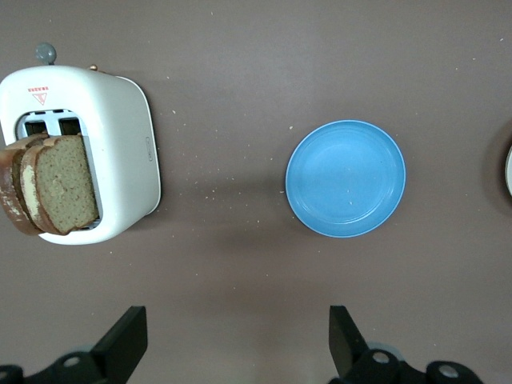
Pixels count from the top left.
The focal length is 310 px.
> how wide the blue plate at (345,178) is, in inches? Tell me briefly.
Just about 7.8 in.
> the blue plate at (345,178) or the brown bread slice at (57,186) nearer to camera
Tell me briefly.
The brown bread slice, by the look of it.
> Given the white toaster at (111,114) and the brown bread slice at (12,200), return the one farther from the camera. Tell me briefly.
Probably the white toaster.
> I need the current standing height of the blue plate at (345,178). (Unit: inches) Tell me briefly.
It stands 0.7 in high.
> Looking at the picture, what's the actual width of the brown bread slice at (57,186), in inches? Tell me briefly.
The brown bread slice at (57,186): about 3.1 in.
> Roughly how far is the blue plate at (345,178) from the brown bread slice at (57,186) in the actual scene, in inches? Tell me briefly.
approx 16.4 in
